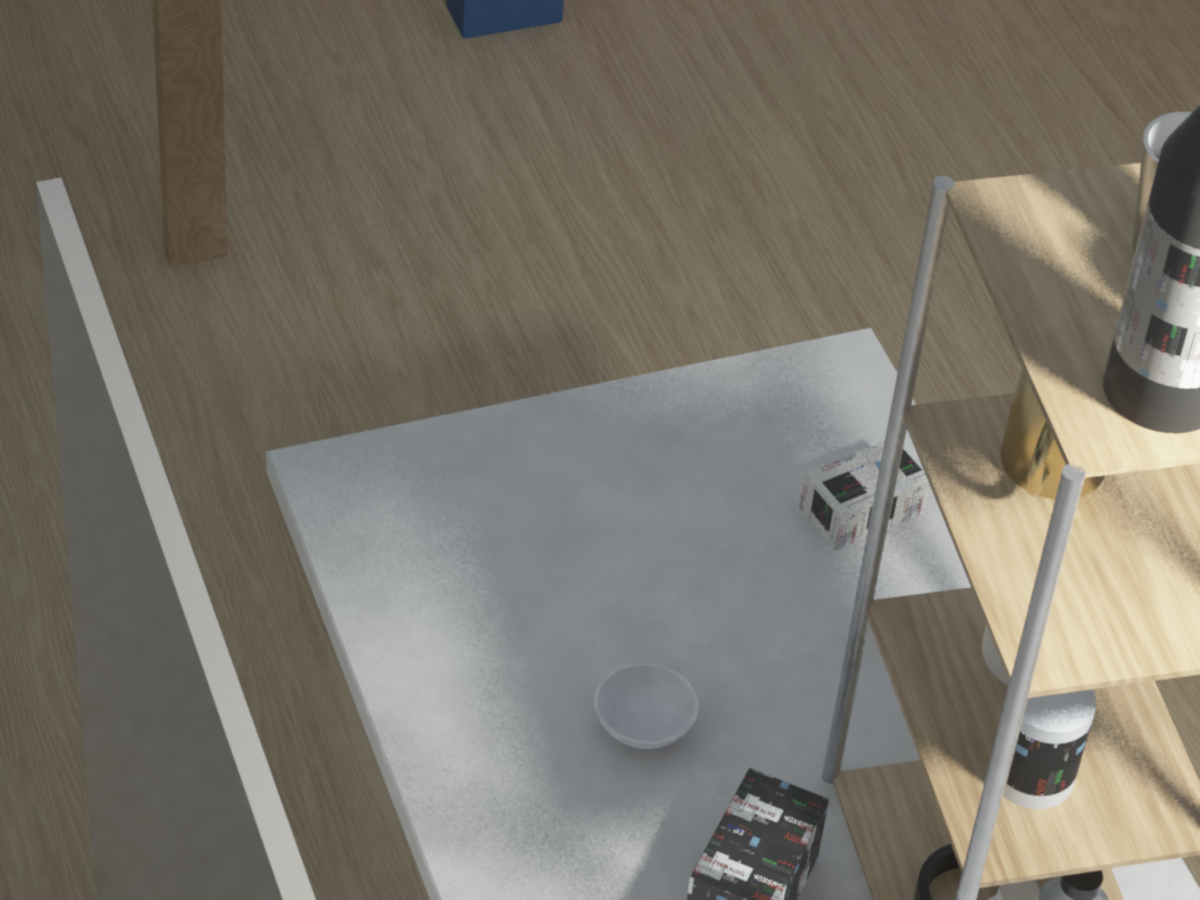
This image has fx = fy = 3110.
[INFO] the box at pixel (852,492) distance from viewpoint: 269 cm
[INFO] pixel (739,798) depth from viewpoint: 240 cm
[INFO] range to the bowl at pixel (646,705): 256 cm
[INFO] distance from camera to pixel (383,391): 366 cm
